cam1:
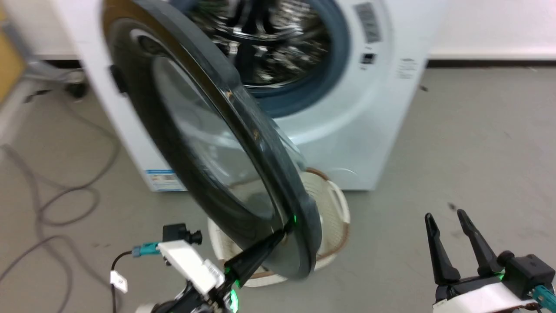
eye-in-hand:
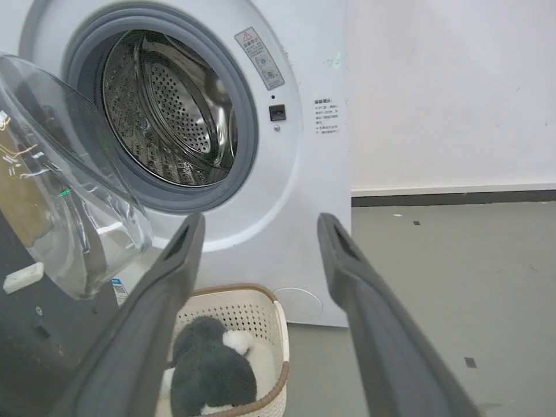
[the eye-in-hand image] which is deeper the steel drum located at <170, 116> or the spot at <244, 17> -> steel drum located at <170, 116>
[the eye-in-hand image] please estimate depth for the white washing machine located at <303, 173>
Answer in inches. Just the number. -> 16.9
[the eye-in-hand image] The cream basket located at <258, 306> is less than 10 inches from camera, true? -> no
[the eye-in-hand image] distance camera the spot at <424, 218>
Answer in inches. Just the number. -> 36.6
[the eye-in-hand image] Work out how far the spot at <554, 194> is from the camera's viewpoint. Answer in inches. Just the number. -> 35.2
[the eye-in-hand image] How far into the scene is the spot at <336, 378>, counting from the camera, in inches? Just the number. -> 21.5
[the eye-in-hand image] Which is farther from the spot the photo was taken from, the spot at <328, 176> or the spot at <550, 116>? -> spot at <550, 116>
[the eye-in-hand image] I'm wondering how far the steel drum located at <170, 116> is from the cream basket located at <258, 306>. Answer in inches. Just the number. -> 24.6
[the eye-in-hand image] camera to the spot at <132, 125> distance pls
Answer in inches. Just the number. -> 29.7
